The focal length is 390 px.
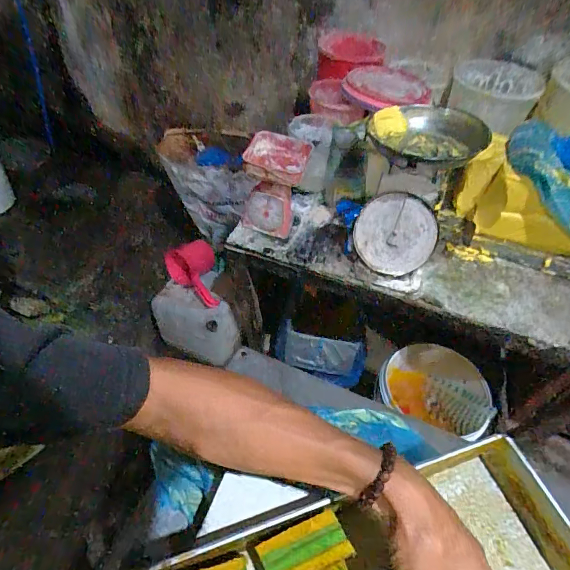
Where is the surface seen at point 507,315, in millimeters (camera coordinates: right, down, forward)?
(479, 66, 835)

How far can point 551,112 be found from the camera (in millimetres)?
953

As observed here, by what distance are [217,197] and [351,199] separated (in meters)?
0.58

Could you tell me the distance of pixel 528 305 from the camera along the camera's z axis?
85.3 centimetres

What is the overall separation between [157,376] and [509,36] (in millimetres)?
1192

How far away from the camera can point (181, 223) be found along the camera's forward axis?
161.1 centimetres

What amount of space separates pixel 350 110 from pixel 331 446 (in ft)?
2.90

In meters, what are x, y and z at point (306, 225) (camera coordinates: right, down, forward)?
(0.056, -0.155, 1.018)

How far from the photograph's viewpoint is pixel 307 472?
11.93 inches

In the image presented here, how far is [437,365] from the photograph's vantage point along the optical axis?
1.18 meters

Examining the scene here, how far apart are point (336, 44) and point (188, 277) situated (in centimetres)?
83.9

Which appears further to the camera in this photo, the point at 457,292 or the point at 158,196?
the point at 158,196

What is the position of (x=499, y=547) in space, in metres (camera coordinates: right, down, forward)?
(0.209, 0.256, 0.379)

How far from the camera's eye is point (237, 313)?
50.61 inches

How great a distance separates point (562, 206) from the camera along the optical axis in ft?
2.74

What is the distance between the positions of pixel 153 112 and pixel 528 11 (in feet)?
3.93

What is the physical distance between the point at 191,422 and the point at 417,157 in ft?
2.22

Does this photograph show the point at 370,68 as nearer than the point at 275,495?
No

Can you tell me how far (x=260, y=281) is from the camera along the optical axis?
1088 mm

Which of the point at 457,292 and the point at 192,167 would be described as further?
the point at 192,167

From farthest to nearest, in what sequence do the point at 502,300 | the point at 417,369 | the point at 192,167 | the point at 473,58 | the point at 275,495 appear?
the point at 192,167, the point at 417,369, the point at 473,58, the point at 502,300, the point at 275,495

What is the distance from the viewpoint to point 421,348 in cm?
114.8

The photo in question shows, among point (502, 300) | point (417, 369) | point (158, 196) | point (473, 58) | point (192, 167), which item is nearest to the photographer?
point (502, 300)
